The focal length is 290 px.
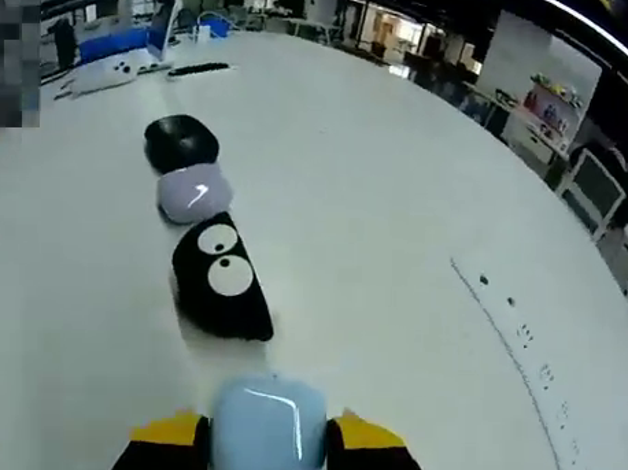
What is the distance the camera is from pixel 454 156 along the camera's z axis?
0.399 meters

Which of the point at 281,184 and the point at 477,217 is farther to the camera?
the point at 477,217

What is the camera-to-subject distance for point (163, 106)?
1.068 feet

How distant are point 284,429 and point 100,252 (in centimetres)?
15.8

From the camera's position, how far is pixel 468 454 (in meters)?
0.114

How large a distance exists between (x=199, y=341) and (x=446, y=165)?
367 millimetres

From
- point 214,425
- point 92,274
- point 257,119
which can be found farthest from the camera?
point 257,119

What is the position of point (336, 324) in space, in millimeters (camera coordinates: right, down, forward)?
(13, 49, 157)

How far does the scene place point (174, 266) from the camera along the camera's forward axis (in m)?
0.135

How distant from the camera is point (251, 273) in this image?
5.12 inches

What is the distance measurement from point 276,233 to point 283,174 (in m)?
0.073

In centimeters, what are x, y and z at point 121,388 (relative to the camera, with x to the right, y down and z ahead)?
(-9.1, 7.1, 10.1)

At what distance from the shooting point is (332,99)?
0.437m

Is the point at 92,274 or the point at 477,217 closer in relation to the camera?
the point at 92,274

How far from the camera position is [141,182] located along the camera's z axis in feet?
0.681

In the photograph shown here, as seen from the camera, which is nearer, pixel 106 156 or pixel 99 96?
pixel 106 156

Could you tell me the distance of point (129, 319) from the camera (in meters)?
0.128

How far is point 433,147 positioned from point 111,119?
446 mm

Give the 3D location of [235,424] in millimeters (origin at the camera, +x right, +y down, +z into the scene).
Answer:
(-27, 67, 84)

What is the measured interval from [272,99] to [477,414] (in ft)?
1.391

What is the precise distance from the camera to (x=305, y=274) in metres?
0.177

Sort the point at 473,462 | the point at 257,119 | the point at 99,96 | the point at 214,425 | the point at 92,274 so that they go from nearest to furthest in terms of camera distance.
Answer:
the point at 214,425 < the point at 473,462 < the point at 92,274 < the point at 257,119 < the point at 99,96

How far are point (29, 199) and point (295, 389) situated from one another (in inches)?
11.16
